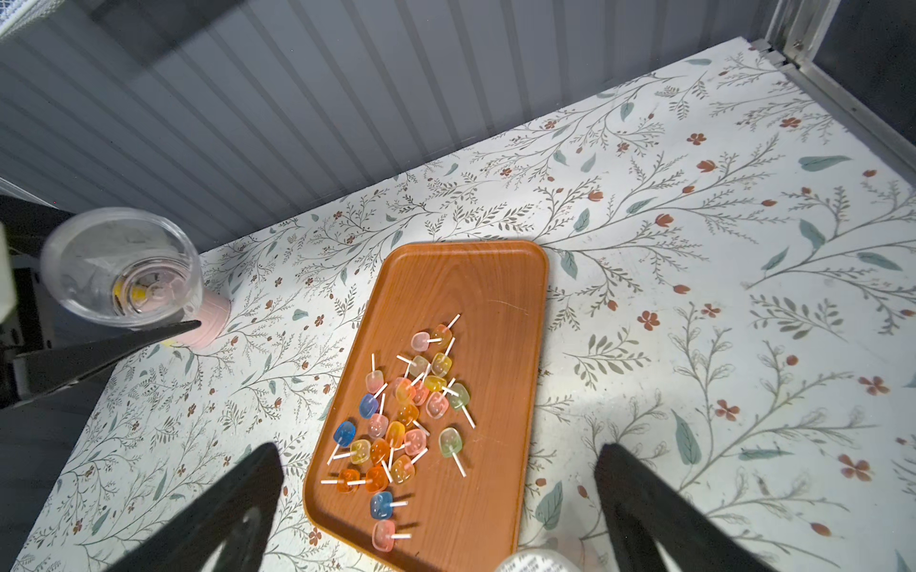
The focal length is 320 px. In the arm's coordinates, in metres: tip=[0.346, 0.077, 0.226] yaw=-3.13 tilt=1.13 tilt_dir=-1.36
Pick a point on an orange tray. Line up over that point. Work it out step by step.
Orange tray: at (470, 286)
Spot straight below the gripper: (548, 506)
Gap right in the picture ≈ -0.054 m
Gap up in the picture ≈ 0.203 m
Picture right, in the arm's axes = (cos(yaw), sin(yaw)) = (cos(-3.13), sin(-3.13)) = (-1.000, -0.012)
Picture up, in the arm's axes = (-sin(yaw), cos(yaw)) = (0.012, -1.000)
Move = gap right × picture right + gap up × picture up = -0.054 × (-1.000, -0.012) + 0.203 × (0.012, -1.000) = (0.056, -0.202) m
Goal = tip + move = (0.346, 0.077) + (0.056, -0.202) = (0.402, -0.125) m
Length of the move = √(0.056² + (-0.202)²) = 0.210 m
Lined up before moving (within 0.02 m)? 0.210 ≥ 0.02, so no
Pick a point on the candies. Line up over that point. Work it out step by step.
Candies: at (401, 422)
Spot straight below the gripper: (548, 506)
Gap right in the picture ≈ -0.134 m
Gap up in the picture ≈ 0.069 m
Picture right, in the arm's axes = (cos(yaw), sin(yaw)) = (cos(-3.13), sin(-3.13)) = (-1.000, -0.012)
Picture up, in the arm's axes = (-sin(yaw), cos(yaw)) = (0.012, -1.000)
Move = gap right × picture right + gap up × picture up = -0.134 × (-1.000, -0.012) + 0.069 × (0.012, -1.000) = (0.135, -0.067) m
Goal = tip + move = (0.346, 0.077) + (0.135, -0.067) = (0.481, 0.010) m
Length of the move = √(0.135² + (-0.067)²) = 0.151 m
Lined up before moving (within 0.02 m)? 0.151 ≥ 0.02, so no
